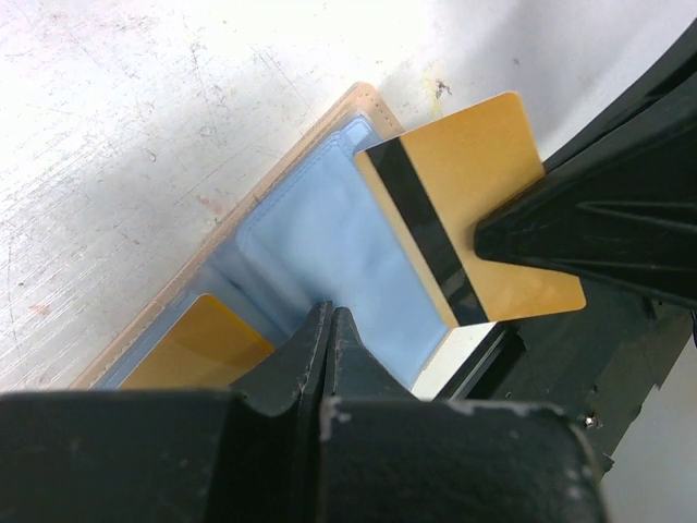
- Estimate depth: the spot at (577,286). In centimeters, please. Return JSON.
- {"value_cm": 14.7}
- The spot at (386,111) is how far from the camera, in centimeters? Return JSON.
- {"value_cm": 15.8}
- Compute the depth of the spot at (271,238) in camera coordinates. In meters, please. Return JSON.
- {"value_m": 0.140}
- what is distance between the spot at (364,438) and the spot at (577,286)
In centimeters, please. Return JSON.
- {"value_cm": 14.0}
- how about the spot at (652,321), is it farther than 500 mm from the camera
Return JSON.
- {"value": false}
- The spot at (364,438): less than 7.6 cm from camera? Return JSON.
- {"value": true}
